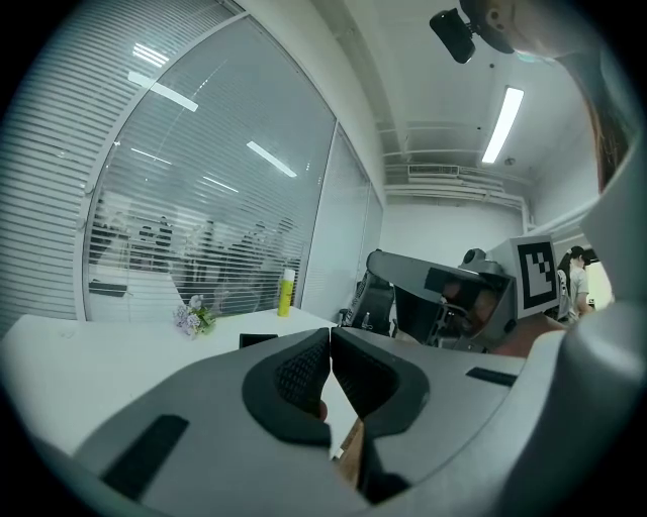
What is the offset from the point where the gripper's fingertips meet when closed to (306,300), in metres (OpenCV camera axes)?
(-0.139, 0.262, 0.949)

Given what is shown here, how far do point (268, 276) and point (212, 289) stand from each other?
0.284m

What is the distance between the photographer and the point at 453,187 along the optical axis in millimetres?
2078

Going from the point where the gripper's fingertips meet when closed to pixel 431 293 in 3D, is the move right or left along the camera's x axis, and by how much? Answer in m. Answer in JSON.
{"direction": "right", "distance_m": 0.083}

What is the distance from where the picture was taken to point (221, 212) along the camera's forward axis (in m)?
0.519

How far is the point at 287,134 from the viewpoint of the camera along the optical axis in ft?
2.317

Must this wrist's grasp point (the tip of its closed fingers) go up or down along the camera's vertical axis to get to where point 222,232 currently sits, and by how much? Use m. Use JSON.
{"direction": "up", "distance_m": 0.147}

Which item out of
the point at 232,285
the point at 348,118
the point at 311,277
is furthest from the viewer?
the point at 348,118

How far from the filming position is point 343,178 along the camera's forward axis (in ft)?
4.255

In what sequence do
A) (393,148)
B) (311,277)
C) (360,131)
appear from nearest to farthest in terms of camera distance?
(311,277) < (360,131) < (393,148)

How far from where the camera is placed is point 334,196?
3.955 ft

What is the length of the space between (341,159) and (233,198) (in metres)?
1.065

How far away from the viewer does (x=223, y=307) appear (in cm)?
56.6

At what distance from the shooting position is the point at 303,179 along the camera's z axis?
2.886 feet

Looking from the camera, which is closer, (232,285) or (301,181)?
(232,285)

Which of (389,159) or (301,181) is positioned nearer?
(301,181)

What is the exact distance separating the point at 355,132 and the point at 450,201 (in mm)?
2521

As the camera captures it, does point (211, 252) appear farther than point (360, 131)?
No

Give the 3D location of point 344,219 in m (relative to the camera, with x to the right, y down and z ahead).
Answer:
(0.179, -0.348, 1.411)

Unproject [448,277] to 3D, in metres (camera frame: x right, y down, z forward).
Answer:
(0.103, 0.018, 0.107)

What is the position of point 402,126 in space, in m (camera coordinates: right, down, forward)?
(1.180, -1.980, 1.755)

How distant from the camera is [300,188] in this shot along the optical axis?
34.37 inches

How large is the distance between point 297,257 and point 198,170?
0.680 meters

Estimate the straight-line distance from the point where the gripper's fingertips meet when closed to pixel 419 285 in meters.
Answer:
0.081

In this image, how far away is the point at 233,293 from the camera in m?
0.600

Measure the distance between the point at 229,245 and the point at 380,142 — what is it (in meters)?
2.946

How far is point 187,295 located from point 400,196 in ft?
11.779
